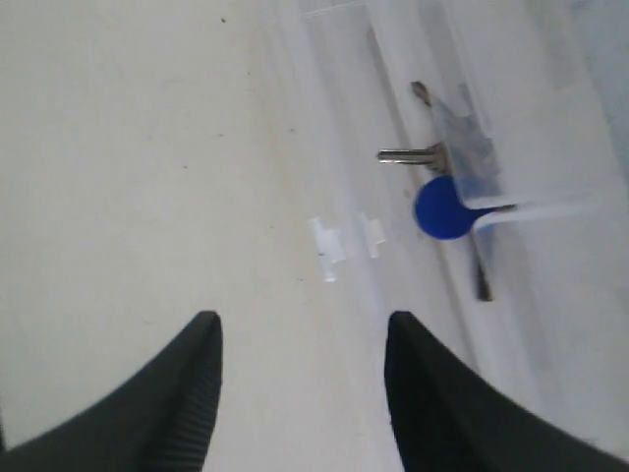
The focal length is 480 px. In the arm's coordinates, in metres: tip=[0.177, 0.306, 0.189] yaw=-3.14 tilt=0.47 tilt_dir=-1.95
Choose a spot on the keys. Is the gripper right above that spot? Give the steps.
Keys: pixel (447, 206)
Spot straight below the gripper: (249, 287)
Error right in the picture ~ 0.091 m
Error up in the picture ~ 0.048 m
Picture right, in the arm's axes = (cos(yaw), sin(yaw)) = (cos(-3.14), sin(-3.14)) = (-1.000, -0.002)
Picture up, in the arm's axes = (-sin(yaw), cos(yaw)) = (0.002, -1.000)
Move = error right * picture right + error up * picture up = 0.091 * (-1.000, -0.002) + 0.048 * (0.002, -1.000) = (-0.091, -0.048) m
New position = tip + move = (0.177, 0.306) + (-0.091, -0.048) = (0.086, 0.258) m
Distance to move = sqrt((-0.091)**2 + (-0.048)**2) = 0.103 m
Lined up (within 0.02 m)? 0.103 >= 0.02, so no
